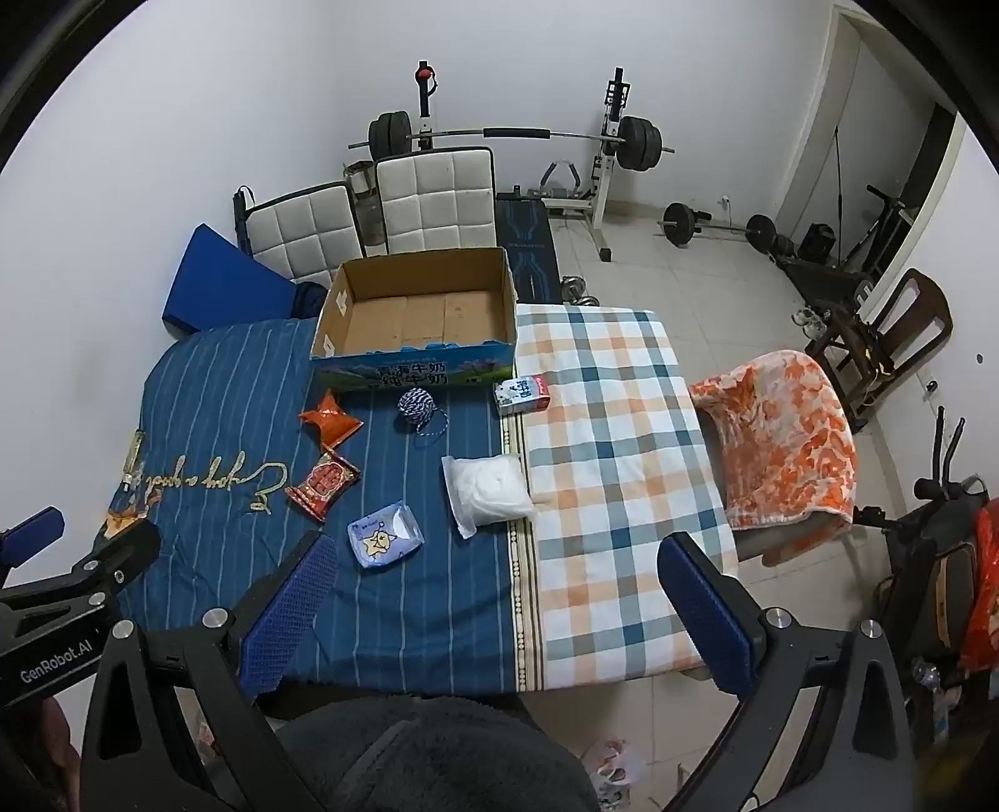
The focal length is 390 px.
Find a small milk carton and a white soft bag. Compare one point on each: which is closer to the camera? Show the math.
Small milk carton: at (523, 394), depth: about 63.0 cm
White soft bag: at (491, 491), depth: about 52.1 cm
Compare the depths: 52.1 < 63.0
Closer: white soft bag
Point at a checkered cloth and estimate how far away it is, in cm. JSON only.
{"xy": [619, 475], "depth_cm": 58.3}
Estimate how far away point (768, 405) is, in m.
0.657
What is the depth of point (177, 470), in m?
0.559
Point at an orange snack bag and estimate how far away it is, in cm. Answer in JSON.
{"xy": [329, 419], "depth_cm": 60.0}
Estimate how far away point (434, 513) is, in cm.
55.8
